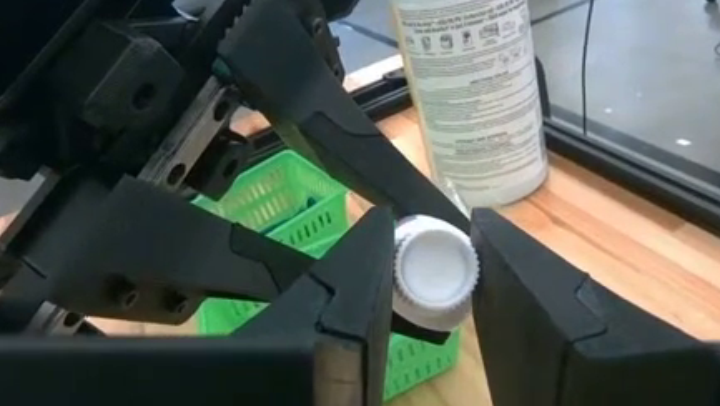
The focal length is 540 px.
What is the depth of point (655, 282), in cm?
35.1
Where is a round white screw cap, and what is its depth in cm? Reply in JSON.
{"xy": [433, 268], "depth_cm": 9.6}
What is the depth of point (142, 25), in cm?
12.7
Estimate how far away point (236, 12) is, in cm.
14.2
